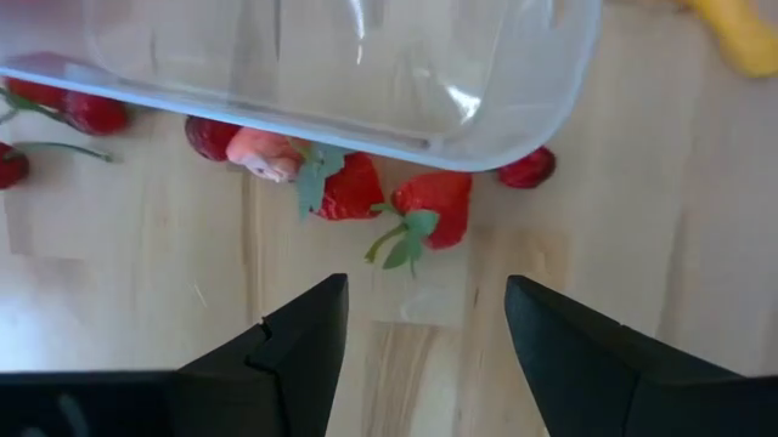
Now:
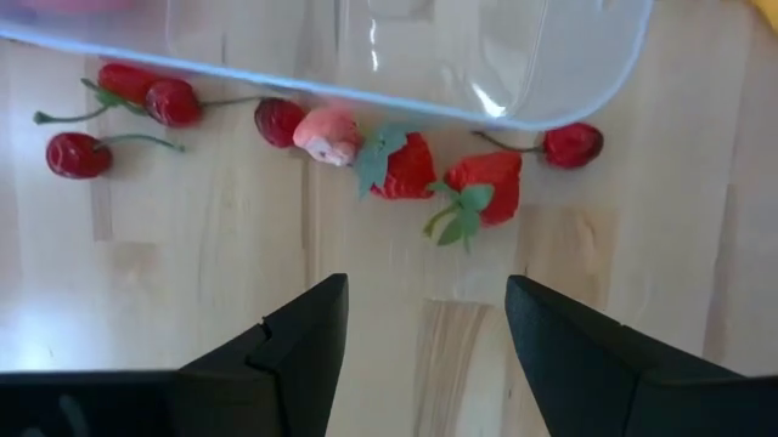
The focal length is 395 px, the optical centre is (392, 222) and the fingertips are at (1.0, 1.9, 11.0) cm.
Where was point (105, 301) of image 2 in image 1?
[28, 315]
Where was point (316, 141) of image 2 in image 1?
[251, 158]
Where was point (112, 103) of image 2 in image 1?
[24, 107]
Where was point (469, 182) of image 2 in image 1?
[413, 206]
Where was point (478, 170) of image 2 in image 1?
[423, 193]
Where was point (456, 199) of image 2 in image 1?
[402, 221]
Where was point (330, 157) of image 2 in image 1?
[268, 173]
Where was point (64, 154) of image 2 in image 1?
out of view
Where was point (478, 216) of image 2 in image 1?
[424, 241]
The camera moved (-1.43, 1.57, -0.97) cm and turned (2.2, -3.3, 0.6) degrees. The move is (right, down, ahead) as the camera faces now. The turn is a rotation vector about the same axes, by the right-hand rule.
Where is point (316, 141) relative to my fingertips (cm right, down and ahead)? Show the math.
Same point in image 1: (251, 158)
Lens distortion: small
Without the rotation = (251, 158) rotated by (-2.2, 3.3, -0.6) degrees = (276, 176)
Disparity in x = 276 − 316 = -40 px
Pixels from centre = 276 − 392 = -116 px
Depth = (focal length × move right − pixels from centre × move ahead) / disparity = (395 × (-1.43) − (-116) × (-0.97)) / (-40) = (-564.85 − 112.52) / (-40) = -677.37 / (-40) = 16.9 cm
Right of the camera = (x − centre x) × depth / focal length = (316 − 392) × 16.9 / 395 = -3.3 cm
Down from the camera = (y − centre y) × depth / focal length = (141 − 222) × 16.9 / 395 = -3.5 cm
Offset = (right, down, depth) − fingertips = (-3.3, -3.5, 16.9) − (1.0, 1.9, 11.0) = (-4.3, -5.4, 5.9) cm
Is that point where the fingertips would close? no
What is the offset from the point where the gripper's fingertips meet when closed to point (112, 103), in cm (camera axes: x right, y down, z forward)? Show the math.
Same point in image 1: (24, 107)
Lens distortion: small
Without the rotation = (24, 107) rotated by (-2.2, 3.3, -0.6) degrees = (67, 132)
Disparity in x = 67 − 112 = -45 px
Pixels from centre = 67 − 392 = -325 px
Depth = (focal length × move right − pixels from centre × move ahead) / disparity = (395 × (-1.43) − (-325) × (-0.97)) / (-45) = (-564.85 − 315.25) / (-45) = -880.1 / (-45) = 19.6 cm
Right of the camera ≈ -14.1 cm
Down from the camera ≈ -6.0 cm
Offset = (right, down, depth) − fingertips = (-14.1, -6.0, 19.6) − (1.0, 1.9, 11.0) = (-15.1, -7.9, 8.6) cm
Is that point where the fingertips would close? no
